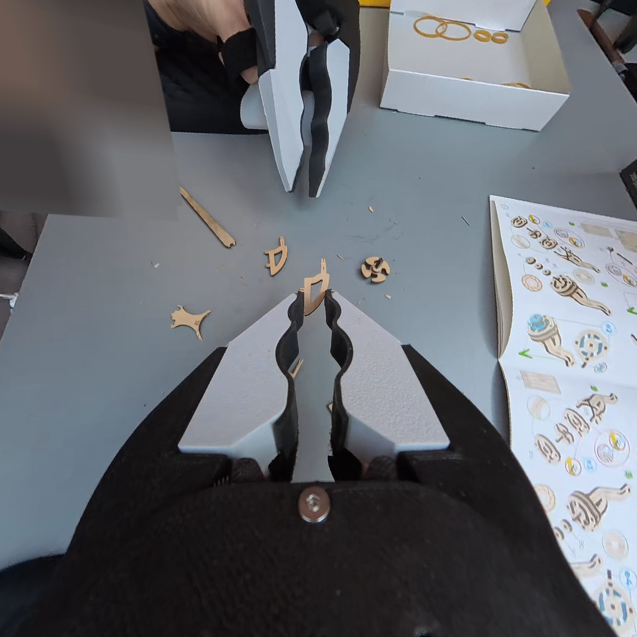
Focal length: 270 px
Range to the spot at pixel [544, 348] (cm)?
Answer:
18.3 centimetres.
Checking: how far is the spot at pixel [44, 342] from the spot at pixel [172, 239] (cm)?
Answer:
Looks like 10.8 centimetres.
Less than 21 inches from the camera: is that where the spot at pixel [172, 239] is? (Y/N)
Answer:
Y
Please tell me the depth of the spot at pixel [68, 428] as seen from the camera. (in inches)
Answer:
About 6.4 inches from the camera.
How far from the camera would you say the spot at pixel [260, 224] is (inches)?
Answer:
Close to 8.6 inches.
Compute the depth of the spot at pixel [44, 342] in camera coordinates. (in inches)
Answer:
About 7.0 inches from the camera.
